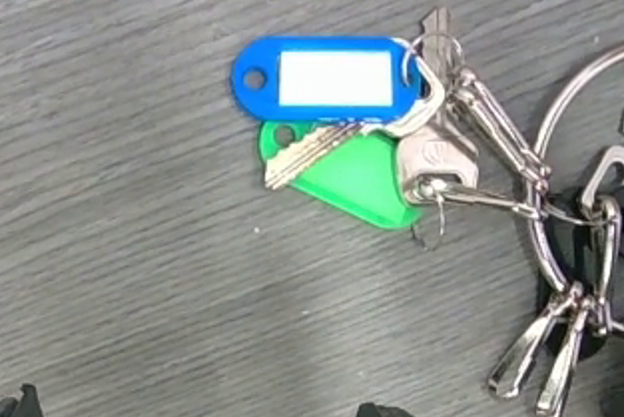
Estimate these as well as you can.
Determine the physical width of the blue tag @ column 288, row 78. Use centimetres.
I'd put it at 2.2 cm.
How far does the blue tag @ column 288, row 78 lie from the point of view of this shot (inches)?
Close to 7.9 in.
